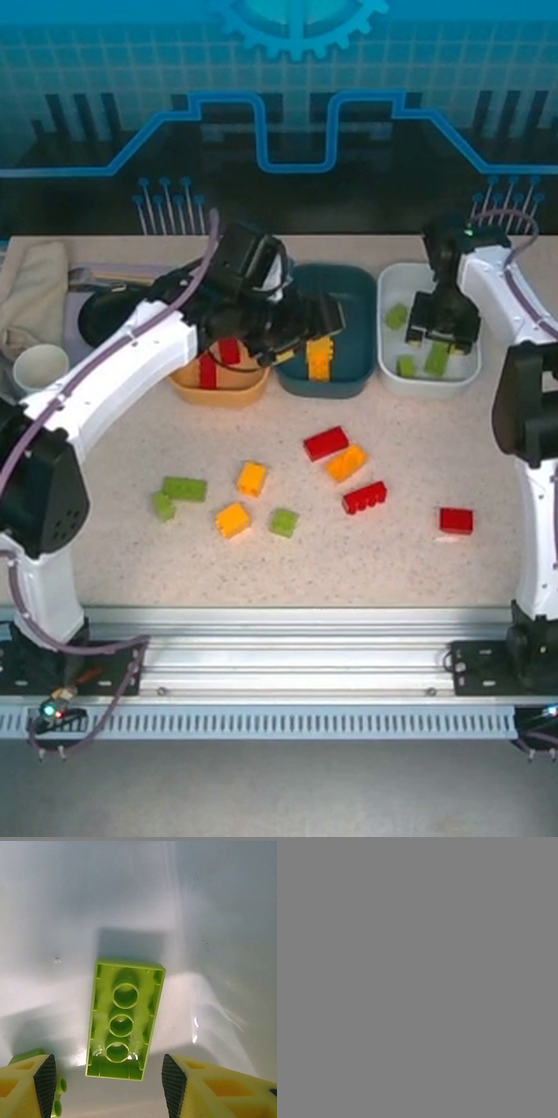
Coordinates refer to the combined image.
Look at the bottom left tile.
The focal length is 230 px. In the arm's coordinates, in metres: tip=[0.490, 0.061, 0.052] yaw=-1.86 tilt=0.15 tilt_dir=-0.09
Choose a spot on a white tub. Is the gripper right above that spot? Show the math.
White tub: at (220, 927)
Spot straight below the gripper: (110, 1035)
Offset right in the image: about 0.052 m
Offset up in the image: about 0.052 m
Image right, in the arm's axes = (cos(yaw), sin(yaw)) = (cos(-1.86), sin(-1.86)) = (-0.285, -0.958)
Image up, in the arm's axes = (-sin(yaw), cos(yaw)) = (0.958, -0.285)
Move = offset right * image right + offset up * image up = 0.052 * (-0.285, -0.958) + 0.052 * (0.958, -0.285) = (0.035, -0.065) m
New position = tip + move = (0.490, 0.061) + (0.035, -0.065) = (0.525, -0.004) m
Distance to move = sqrt(0.035^2 + (-0.065)^2) = 0.074 m
Lined up (within 0.02 m)? 0.074 >= 0.02, so no
